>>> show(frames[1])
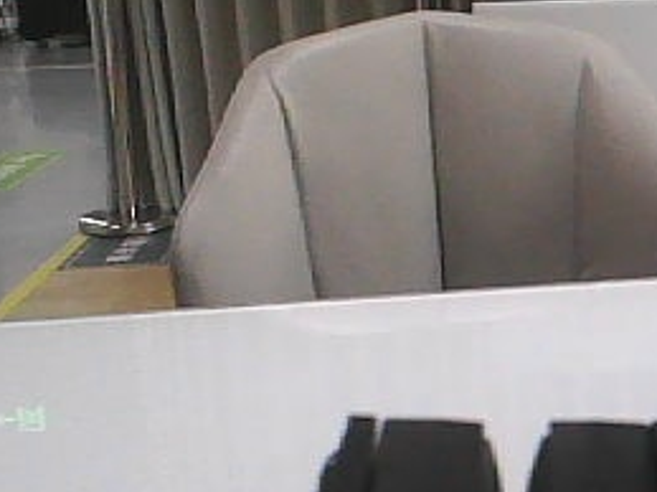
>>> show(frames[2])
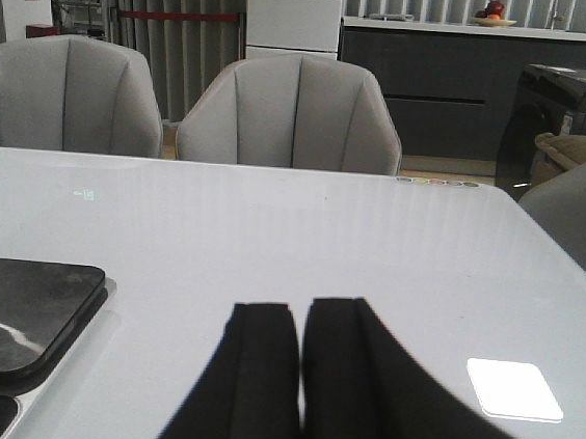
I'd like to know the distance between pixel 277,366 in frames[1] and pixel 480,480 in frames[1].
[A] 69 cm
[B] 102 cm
A
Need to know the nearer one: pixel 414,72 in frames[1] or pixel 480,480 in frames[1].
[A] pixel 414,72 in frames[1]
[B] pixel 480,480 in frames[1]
B
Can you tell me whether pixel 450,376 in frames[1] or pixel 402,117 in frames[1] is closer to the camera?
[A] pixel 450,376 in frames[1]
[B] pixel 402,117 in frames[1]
A
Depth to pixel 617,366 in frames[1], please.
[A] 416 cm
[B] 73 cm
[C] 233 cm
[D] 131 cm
B
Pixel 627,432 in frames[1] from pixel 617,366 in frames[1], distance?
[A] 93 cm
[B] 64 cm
B
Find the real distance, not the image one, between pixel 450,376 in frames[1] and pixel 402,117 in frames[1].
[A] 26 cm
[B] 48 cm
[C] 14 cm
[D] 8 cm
B
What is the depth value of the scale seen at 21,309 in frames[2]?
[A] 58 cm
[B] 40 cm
B
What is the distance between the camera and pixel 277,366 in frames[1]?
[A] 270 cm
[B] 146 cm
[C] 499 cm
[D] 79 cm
D
